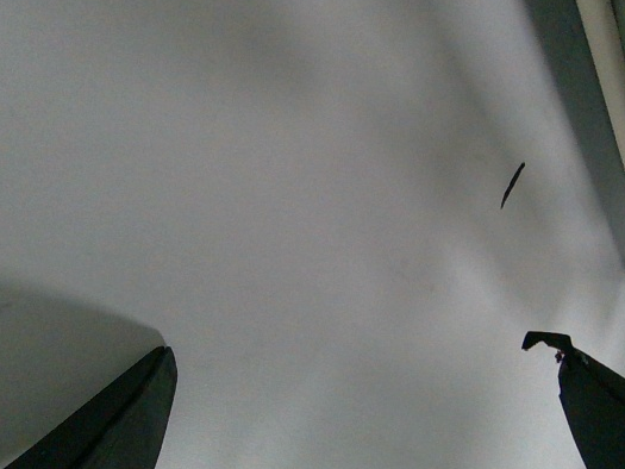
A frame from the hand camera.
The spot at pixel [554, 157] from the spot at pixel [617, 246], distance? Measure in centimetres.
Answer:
10.9 centimetres.
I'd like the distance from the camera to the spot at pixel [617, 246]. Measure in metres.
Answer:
0.269 metres.
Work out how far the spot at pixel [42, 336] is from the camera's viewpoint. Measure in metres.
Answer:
0.084 metres.
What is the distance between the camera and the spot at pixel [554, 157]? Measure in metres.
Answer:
0.198 metres.
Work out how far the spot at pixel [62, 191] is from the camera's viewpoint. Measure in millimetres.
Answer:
83 millimetres.
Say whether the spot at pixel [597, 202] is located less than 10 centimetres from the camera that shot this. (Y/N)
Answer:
N.
